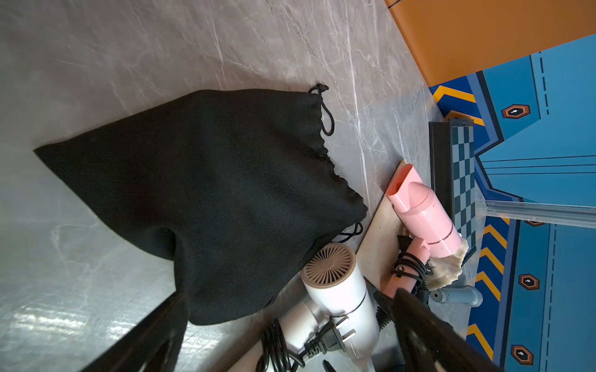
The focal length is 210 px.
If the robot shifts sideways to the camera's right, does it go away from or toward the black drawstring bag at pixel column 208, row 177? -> Away from
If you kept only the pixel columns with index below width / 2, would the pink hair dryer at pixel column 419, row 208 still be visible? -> No
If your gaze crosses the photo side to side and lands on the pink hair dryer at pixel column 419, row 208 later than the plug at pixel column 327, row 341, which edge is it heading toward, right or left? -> Right
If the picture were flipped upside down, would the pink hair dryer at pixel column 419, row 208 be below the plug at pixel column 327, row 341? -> Yes
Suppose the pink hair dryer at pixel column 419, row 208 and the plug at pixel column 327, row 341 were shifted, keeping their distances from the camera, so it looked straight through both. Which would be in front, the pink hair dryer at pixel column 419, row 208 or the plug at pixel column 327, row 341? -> The plug
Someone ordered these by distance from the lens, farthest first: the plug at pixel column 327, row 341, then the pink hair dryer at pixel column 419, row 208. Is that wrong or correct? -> Wrong
